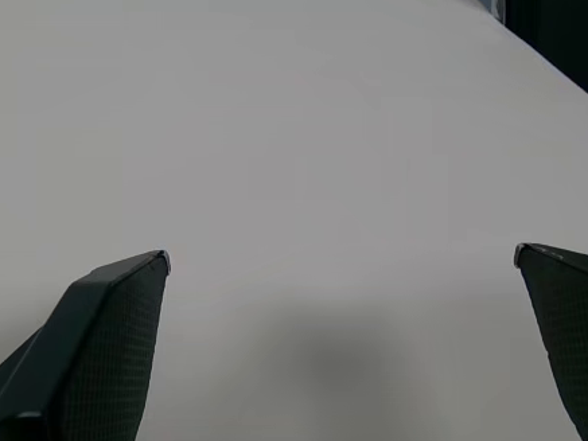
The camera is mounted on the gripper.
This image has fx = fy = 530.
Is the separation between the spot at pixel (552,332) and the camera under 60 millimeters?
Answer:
No.
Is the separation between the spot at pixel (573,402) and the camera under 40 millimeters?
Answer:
No.
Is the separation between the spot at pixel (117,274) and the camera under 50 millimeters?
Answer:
No.
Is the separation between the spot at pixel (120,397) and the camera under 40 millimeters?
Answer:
No.
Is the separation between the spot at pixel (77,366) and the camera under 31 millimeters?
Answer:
No.
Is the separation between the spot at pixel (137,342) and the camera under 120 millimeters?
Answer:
Yes.
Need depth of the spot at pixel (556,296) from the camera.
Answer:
89 millimeters.
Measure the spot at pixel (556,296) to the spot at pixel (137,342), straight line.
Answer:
70 millimeters.
